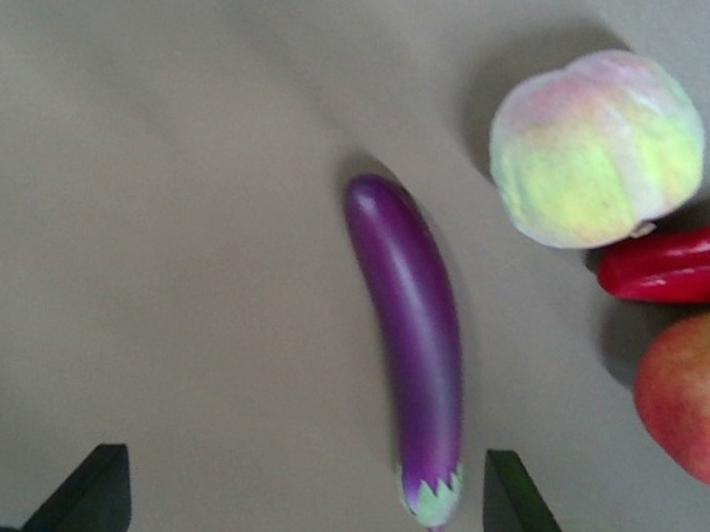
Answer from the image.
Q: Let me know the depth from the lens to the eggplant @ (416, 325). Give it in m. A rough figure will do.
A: Roughly 0.30 m.
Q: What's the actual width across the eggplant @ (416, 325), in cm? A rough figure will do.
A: 4 cm
